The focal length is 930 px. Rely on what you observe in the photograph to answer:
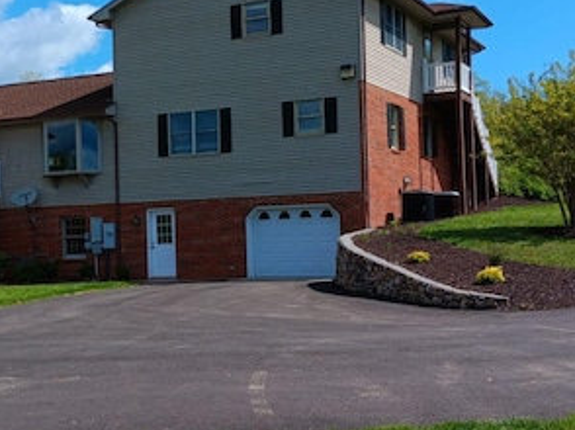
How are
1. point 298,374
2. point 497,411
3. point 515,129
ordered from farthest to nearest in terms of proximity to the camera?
point 515,129 → point 298,374 → point 497,411

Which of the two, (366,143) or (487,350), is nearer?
(487,350)

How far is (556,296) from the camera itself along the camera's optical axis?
16.0 m

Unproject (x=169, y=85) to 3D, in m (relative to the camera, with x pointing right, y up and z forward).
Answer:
(-3.39, 3.73, 26.35)

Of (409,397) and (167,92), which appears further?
(167,92)

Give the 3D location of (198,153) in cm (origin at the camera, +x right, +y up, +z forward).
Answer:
(-251, 174, 2600)

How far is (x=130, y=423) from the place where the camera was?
295 inches

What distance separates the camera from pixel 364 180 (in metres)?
24.2

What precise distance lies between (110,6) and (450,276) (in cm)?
1408

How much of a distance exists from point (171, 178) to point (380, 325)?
1370cm

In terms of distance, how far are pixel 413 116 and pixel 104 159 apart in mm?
9391

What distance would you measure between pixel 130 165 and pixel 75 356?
16191 millimetres

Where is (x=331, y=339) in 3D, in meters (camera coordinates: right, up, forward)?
(0.56, -1.60, 12.15)

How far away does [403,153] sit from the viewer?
89.9ft

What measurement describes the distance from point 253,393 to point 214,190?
57.8 feet

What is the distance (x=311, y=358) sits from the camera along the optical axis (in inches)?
411

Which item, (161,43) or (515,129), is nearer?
(515,129)

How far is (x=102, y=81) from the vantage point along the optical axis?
30772 mm

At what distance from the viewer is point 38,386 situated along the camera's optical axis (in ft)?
30.2

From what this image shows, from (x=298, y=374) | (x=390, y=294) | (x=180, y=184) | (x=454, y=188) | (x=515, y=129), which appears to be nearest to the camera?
(x=298, y=374)

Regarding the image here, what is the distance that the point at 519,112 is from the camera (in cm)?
2206

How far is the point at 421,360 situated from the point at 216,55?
17186mm

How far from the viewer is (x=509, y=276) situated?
1725 centimetres
